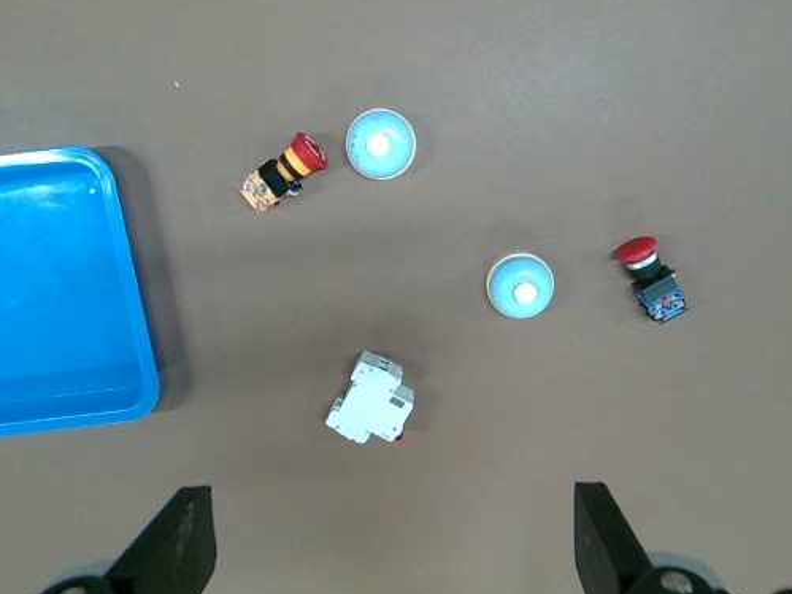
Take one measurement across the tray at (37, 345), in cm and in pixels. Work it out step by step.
Real size ≈ 26.7 cm
Edges: (10, 154), (42, 430)
Size in the image = √((42 − 10)² + (430 − 154)²) = 278 px
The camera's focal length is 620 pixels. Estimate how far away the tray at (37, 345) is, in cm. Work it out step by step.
Distance = focal length × real size ÷ size in the image = 620 × 26.7 ÷ 278 = 59.5 cm
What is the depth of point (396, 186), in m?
0.578
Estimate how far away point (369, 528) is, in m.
0.652
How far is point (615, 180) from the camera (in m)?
0.575
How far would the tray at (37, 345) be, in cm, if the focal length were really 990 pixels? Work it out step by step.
Distance = focal length × real size ÷ size in the image = 990 × 26.7 ÷ 278 = 95.1 cm
